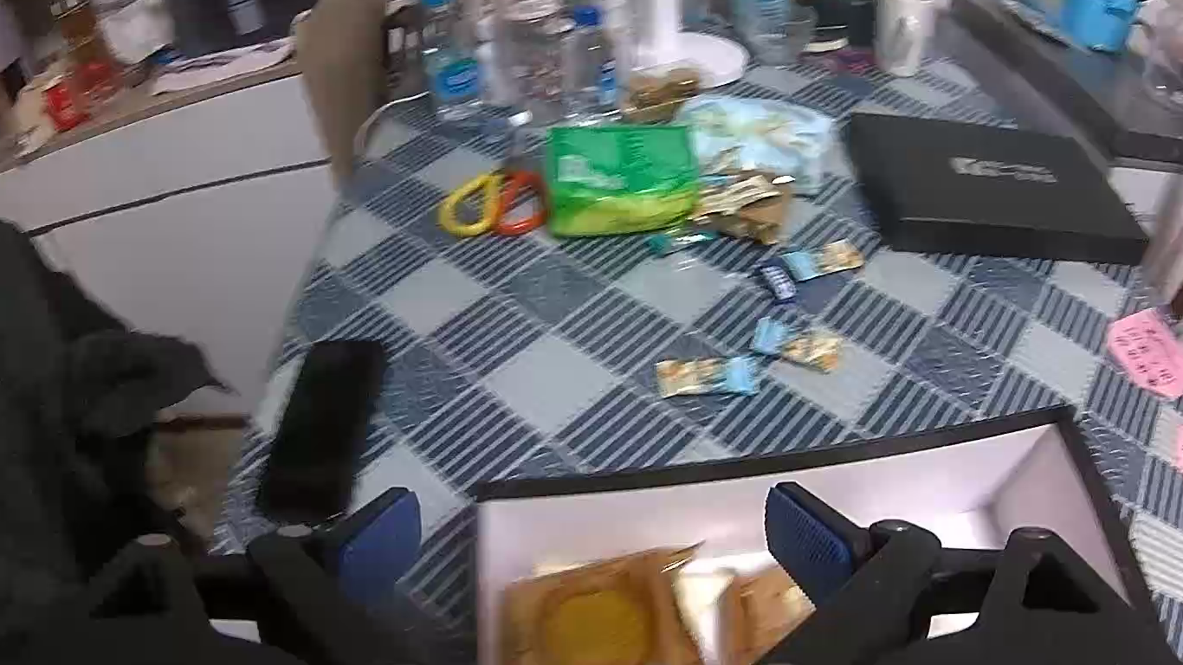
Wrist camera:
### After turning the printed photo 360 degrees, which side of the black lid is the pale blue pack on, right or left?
left

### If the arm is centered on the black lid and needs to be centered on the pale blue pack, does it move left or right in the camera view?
left

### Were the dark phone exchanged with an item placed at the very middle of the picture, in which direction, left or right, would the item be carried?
left

